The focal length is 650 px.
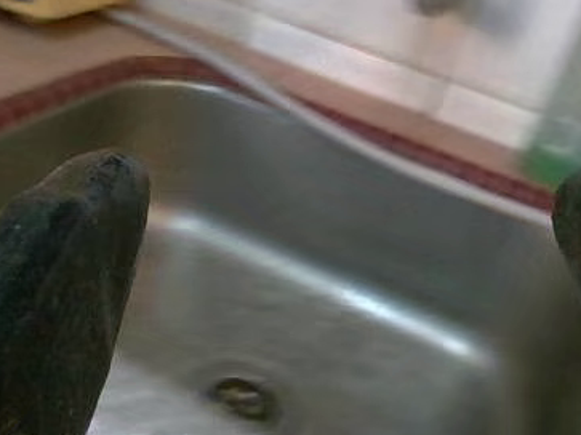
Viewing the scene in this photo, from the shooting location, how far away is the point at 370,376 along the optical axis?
0.494 metres

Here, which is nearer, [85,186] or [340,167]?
[85,186]

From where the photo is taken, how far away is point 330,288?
0.538 m

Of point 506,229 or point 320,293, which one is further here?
point 320,293

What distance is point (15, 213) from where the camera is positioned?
73 millimetres

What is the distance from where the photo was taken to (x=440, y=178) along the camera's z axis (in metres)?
0.464

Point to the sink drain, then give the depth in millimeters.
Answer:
(240, 395), 468 millimeters

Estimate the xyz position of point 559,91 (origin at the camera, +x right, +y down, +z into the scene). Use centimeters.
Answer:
(19.4, -9.1, 45.4)

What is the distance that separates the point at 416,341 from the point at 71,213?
47.1 cm

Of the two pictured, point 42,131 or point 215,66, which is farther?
point 215,66

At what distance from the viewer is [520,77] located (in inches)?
19.86

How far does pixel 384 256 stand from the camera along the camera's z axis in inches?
20.20

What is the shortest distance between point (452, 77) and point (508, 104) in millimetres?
50

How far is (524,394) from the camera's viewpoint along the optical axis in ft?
1.509

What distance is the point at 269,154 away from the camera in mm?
514

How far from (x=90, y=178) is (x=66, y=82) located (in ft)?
1.282

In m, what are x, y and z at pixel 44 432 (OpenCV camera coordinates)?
(-0.025, 0.022, 0.068)
